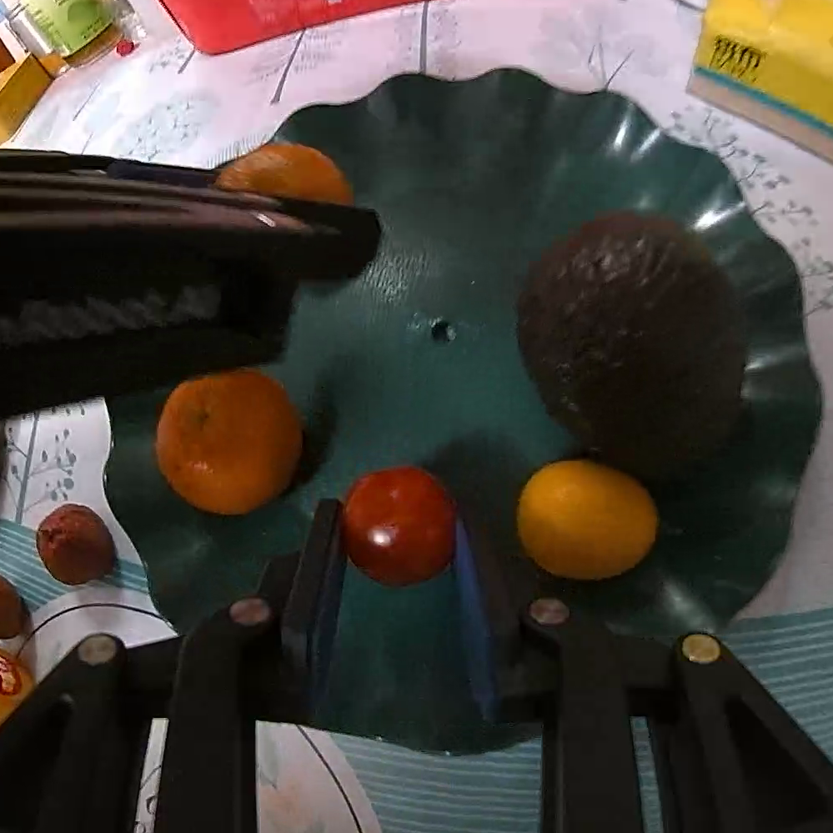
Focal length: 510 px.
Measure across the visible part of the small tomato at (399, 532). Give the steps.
True size ~ 2.8 cm
Opposite edges: (399, 466), (399, 586)
Apparent size = 586 - 466 = 120 px
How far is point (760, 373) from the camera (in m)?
0.12
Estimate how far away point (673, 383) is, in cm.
10.0
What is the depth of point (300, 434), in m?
0.15
